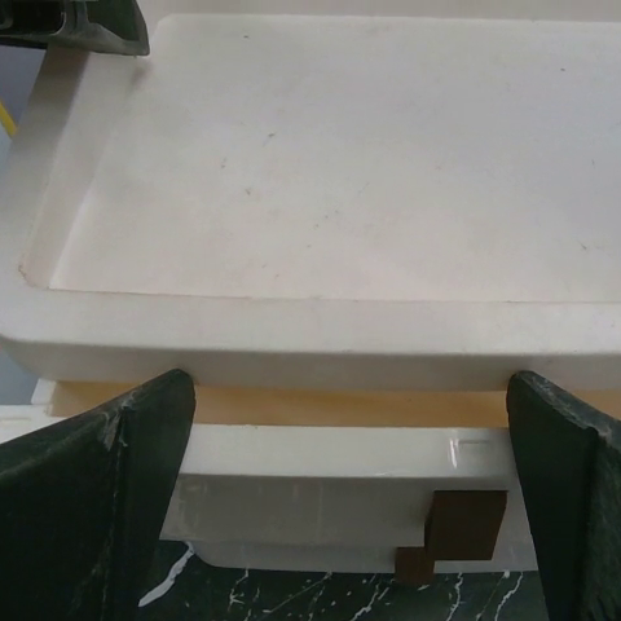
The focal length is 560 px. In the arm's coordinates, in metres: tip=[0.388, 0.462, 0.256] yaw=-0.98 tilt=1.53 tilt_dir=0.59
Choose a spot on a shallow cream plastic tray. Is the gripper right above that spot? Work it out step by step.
Shallow cream plastic tray: at (449, 339)
Where the gripper would land: (346, 382)
Error right in the image ≈ 0.026 m
Error up in the image ≈ 0.002 m
Image right, in the arm's axes = (cos(yaw), sin(yaw)) = (cos(-0.98), sin(-0.98)) = (0.557, -0.830)
Image up, in the arm's axes = (-sin(yaw), cos(yaw)) = (0.830, 0.557)
Move = error right × image right + error up × image up = 0.026 × (0.557, -0.830) + 0.002 × (0.830, 0.557) = (0.016, -0.020) m
New position = tip + move = (0.388, 0.462) + (0.016, -0.020) = (0.404, 0.442) m
Distance to move = √(0.016² + (-0.020)²) = 0.026 m
Lined up (within 0.02 m)? 0.026 ≥ 0.02, so no
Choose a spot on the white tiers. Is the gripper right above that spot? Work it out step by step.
White tiers: at (318, 453)
Where the gripper would land: (346, 382)
Error right in the image ≈ -0.007 m
Error up in the image ≈ -0.021 m
Image right, in the arm's axes = (cos(yaw), sin(yaw)) = (cos(-0.98), sin(-0.98)) = (0.557, -0.830)
Image up, in the arm's axes = (-sin(yaw), cos(yaw)) = (0.830, 0.557)
Move = error right × image right + error up × image up = -0.007 × (0.557, -0.830) + (-0.021) × (0.830, 0.557) = (-0.021, -0.006) m
New position = tip + move = (0.388, 0.462) + (-0.021, -0.006) = (0.367, 0.456) m
Distance to move = √((-0.021)² + (-0.006)²) = 0.022 m
Lined up (within 0.02 m)? 0.022 ≥ 0.02, so no
